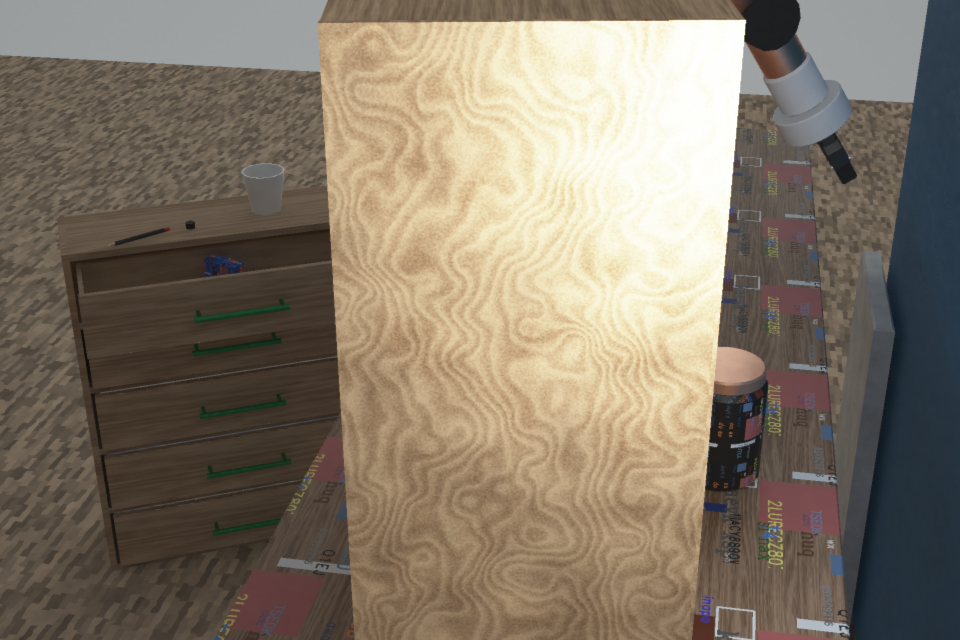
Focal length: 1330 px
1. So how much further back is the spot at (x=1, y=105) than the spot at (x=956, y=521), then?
3.73 metres.
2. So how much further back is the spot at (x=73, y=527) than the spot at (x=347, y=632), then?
1.62 metres.
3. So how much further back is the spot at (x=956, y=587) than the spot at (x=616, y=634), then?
0.58 metres.
